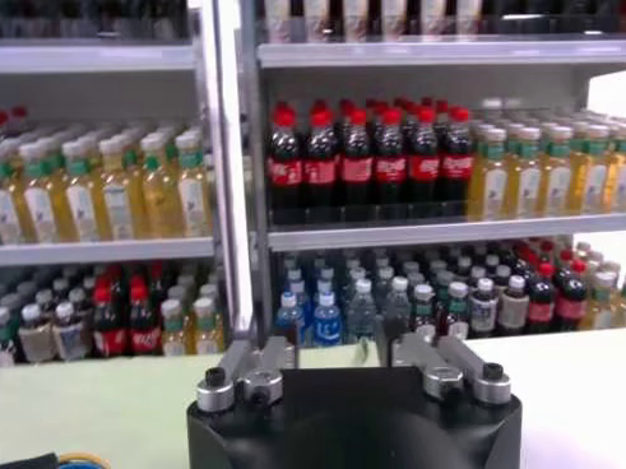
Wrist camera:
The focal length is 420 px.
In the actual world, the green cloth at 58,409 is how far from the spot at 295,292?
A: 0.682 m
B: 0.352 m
A: 0.682 m
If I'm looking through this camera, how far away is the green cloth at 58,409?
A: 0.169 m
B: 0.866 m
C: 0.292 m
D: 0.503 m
C: 0.292 m
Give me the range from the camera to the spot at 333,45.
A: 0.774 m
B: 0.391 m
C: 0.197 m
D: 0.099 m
A: 0.774 m
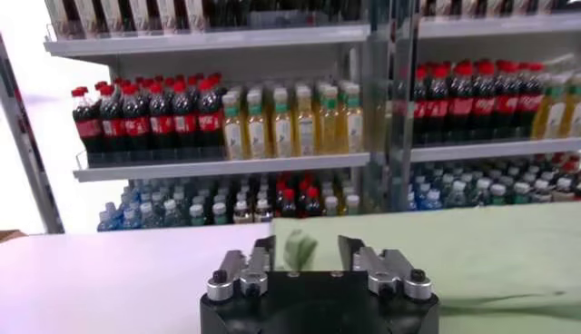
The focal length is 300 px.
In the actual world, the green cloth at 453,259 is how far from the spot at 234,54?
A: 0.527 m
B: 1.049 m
B: 1.049 m
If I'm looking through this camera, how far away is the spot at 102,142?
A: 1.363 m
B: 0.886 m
B: 0.886 m
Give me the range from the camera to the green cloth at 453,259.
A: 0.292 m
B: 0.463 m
A: 0.292 m
